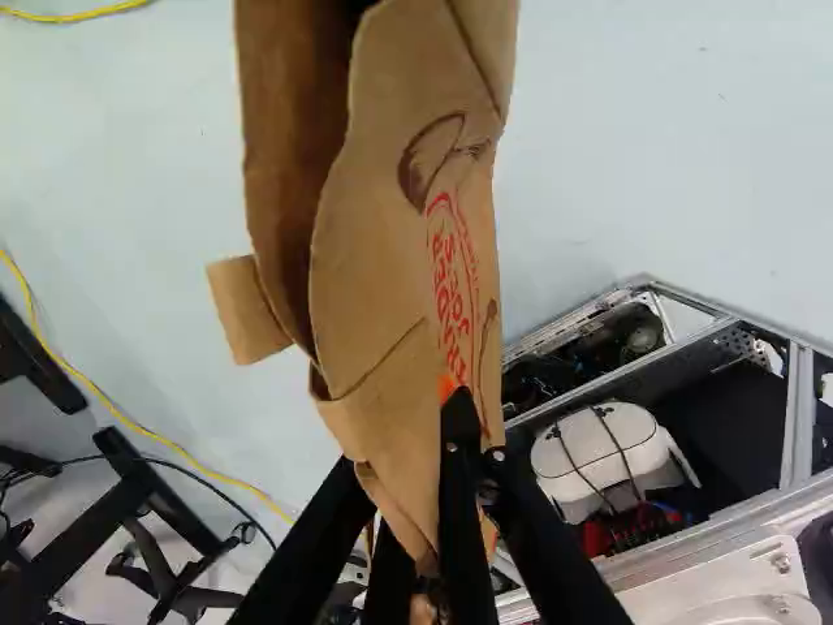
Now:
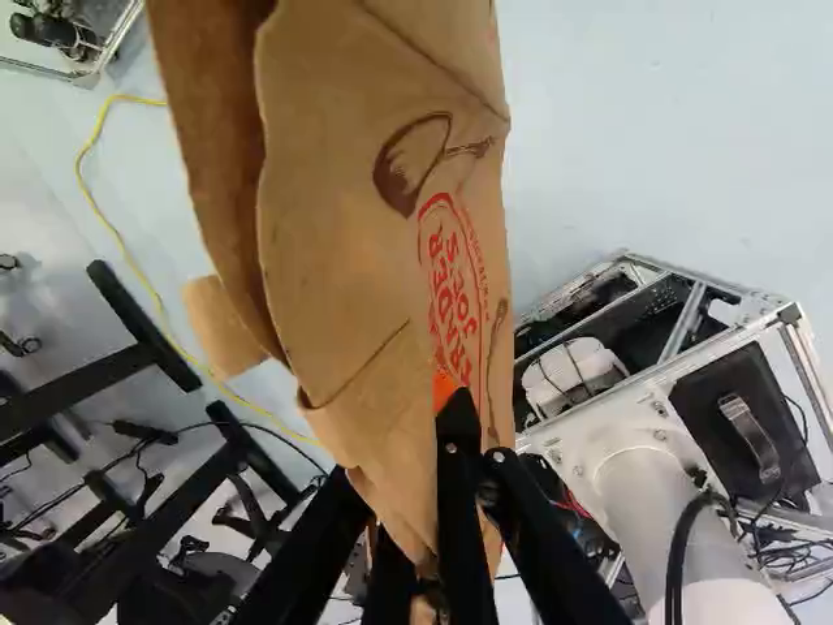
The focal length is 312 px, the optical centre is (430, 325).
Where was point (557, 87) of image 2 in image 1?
[585, 60]
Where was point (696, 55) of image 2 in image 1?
[750, 47]
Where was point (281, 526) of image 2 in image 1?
[196, 583]
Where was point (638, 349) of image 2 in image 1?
[700, 428]
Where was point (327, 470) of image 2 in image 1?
[256, 517]
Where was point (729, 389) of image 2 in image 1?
out of view
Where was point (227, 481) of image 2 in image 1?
[121, 527]
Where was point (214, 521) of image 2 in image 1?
[108, 571]
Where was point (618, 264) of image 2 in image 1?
[639, 294]
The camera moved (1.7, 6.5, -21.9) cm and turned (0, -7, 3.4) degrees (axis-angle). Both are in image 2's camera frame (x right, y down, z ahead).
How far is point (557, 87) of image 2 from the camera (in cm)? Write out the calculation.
Match in image 1: (585, 60)
Lens distortion: small
With the camera's turn undone = (585, 60) rotated by (0, 7, -3.4) degrees = (618, 31)
Parallax in x = 618 - 557 = 61 px
Pixels from centre = 618 - 430 = 188 px
Depth = (focal length * move right - pixels from centre * move ahead) / parallax = (312 * 1.7 - 188 * (-21.9)) / 61 = (530.4 - (-4117.2)) / 61 = 4647.6 / 61 = 76.2 cm
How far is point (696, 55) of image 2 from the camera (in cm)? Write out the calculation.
Match in image 1: (750, 47)
Lens distortion: too large to triangulate
Depth by eye: about 69.7 cm
